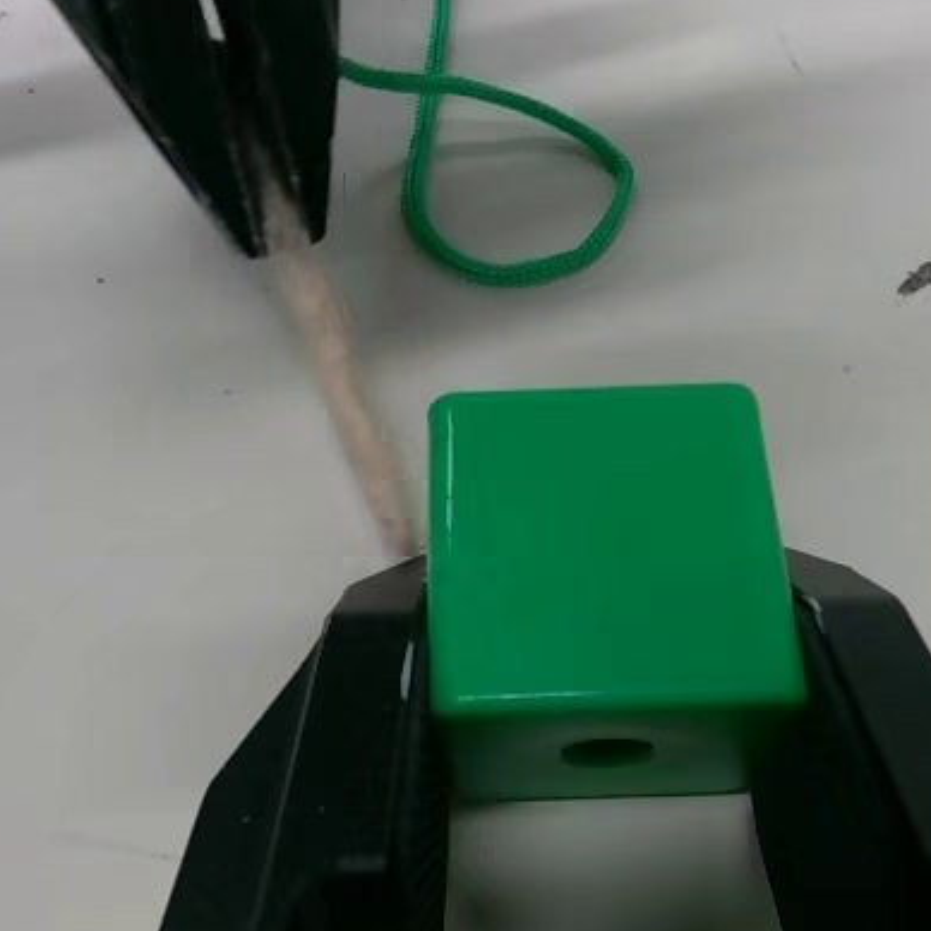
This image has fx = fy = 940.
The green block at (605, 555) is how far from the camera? 2.7 inches.
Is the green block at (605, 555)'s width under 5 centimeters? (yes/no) Yes.
